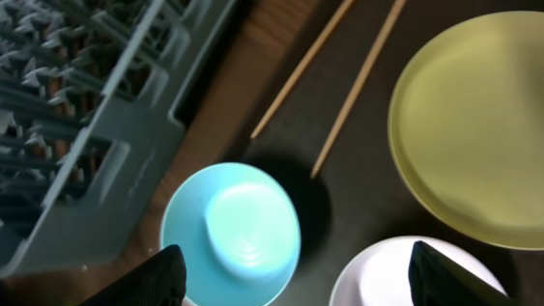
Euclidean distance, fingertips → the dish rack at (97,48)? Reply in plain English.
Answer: Straight-line range from the fingertips to the dish rack at (97,48): 36.6 centimeters.
